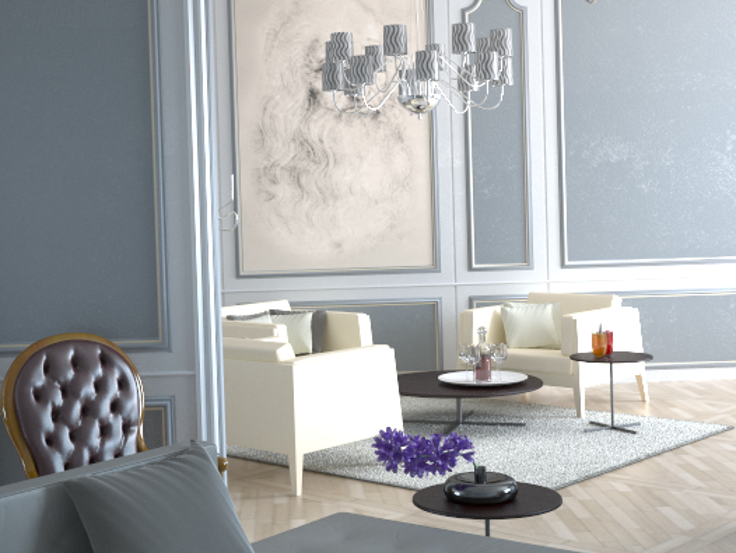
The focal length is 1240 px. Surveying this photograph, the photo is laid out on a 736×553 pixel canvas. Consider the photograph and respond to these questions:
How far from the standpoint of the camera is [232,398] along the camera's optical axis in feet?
17.9

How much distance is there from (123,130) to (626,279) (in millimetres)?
4598

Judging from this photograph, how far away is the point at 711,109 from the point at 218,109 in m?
3.11

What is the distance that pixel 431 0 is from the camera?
777cm

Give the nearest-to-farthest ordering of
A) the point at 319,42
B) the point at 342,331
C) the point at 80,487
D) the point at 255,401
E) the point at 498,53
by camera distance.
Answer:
the point at 80,487, the point at 255,401, the point at 498,53, the point at 342,331, the point at 319,42

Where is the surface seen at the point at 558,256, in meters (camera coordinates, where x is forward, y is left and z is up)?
(7.93, -1.20, 0.13)

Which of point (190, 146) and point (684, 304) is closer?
point (190, 146)

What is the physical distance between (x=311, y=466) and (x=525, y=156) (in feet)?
9.81

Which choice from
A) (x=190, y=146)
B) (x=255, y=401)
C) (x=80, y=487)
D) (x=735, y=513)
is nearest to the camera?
(x=80, y=487)

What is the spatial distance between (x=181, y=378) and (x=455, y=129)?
405cm

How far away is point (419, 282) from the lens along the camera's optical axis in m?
7.88

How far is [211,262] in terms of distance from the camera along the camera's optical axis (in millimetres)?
4185

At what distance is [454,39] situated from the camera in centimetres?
602

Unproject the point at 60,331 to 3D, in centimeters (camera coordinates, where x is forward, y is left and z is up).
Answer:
(414, 103, -18)

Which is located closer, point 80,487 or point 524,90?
point 80,487

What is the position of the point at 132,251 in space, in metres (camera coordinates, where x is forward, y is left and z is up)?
(4.14, 0.79, 0.08)

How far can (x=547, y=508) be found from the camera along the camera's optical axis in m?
3.37

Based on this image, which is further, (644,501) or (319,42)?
(319,42)

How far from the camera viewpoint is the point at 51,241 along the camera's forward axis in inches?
162

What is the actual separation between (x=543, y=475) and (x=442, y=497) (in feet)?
6.64

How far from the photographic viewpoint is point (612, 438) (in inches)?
244

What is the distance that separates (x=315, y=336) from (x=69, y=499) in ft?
15.5

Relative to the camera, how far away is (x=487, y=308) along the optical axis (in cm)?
735
